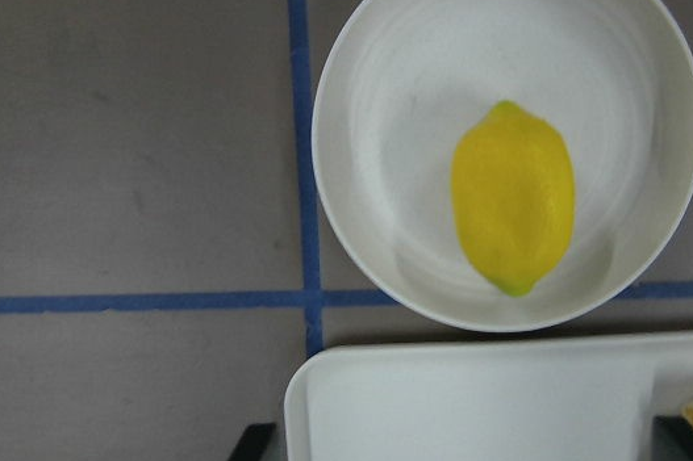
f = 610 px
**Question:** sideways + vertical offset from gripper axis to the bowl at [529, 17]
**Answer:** 4.5 cm right, 14.1 cm up

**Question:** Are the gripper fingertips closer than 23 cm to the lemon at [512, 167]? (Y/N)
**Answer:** Y

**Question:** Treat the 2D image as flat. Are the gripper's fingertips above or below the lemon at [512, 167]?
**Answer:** below

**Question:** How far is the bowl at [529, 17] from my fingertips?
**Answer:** 22.7 cm

